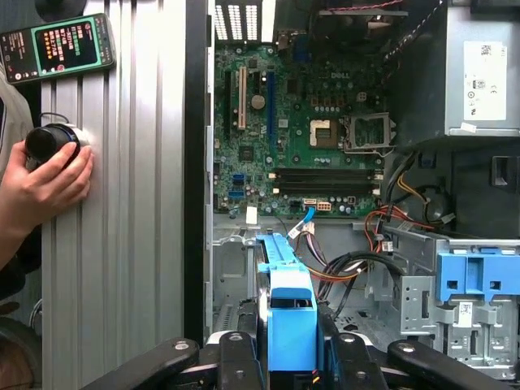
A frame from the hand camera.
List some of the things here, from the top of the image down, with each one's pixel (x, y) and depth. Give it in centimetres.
1. black smartphone: [82, 44]; 46.0 cm
2. green motherboard: [291, 136]; 46.1 cm
3. black cable bundle: [406, 164]; 44.8 cm
4. black cable bundle: [422, 189]; 47.2 cm
5. black cable bundle: [336, 266]; 42.6 cm

